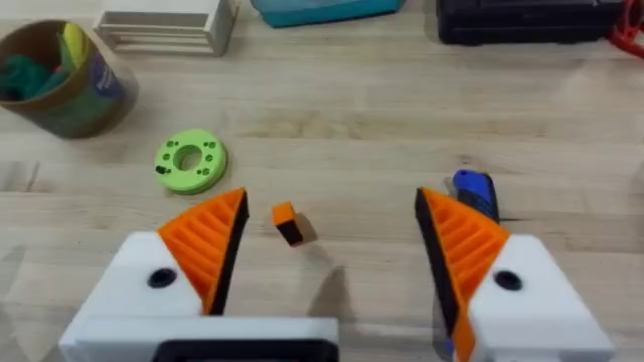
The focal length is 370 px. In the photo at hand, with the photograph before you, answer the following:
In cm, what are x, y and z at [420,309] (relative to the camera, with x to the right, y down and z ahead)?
(10.1, 14.4, 39.6)

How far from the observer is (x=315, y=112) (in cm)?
50.9

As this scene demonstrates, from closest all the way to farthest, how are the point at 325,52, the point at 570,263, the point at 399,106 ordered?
the point at 570,263 → the point at 399,106 → the point at 325,52

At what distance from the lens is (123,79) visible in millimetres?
562

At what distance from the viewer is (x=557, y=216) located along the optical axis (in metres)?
0.424

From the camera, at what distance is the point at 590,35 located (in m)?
0.507

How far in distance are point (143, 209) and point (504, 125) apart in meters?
0.477

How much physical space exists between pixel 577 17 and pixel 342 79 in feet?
1.042

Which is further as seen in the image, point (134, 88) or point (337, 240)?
point (134, 88)

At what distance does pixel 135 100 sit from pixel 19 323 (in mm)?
315

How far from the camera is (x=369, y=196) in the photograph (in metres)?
0.453

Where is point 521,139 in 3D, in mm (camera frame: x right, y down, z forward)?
(248, -46, 467)

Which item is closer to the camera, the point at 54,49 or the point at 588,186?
the point at 588,186

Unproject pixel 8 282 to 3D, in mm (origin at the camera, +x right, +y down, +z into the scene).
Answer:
(-383, 129, 443)

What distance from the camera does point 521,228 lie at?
0.422 meters

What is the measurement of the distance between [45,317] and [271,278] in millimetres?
263

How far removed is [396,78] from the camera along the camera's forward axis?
0.521m

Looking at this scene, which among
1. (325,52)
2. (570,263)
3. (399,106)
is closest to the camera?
(570,263)

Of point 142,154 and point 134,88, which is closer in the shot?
point 142,154

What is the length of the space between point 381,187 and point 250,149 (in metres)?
0.182

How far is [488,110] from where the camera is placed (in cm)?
48.8

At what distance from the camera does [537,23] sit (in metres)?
0.497

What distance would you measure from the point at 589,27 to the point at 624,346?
15.58 inches
